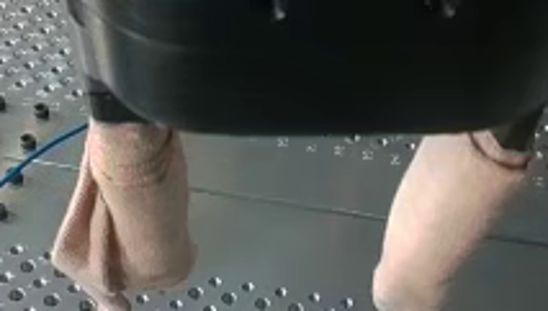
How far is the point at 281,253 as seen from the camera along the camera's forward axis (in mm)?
481

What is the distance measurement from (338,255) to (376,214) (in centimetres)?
4.5

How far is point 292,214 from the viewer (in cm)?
50.3

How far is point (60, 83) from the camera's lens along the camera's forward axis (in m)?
0.557

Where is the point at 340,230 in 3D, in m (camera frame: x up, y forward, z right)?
(-0.048, 0.499, 0.043)

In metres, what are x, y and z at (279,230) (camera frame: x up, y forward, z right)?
(-0.047, 0.493, 0.003)

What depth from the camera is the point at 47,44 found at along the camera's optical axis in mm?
584

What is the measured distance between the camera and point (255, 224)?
1.617ft

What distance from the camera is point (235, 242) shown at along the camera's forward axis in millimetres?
482

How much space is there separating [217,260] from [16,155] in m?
0.153

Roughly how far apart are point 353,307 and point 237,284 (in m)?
0.070

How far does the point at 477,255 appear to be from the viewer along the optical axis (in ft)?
1.638

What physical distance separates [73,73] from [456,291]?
0.306 meters

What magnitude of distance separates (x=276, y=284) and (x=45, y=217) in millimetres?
148

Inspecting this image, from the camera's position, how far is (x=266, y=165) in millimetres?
528

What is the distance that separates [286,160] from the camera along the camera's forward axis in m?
0.534

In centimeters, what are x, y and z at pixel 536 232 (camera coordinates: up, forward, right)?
(-5.1, 51.8, 17.2)
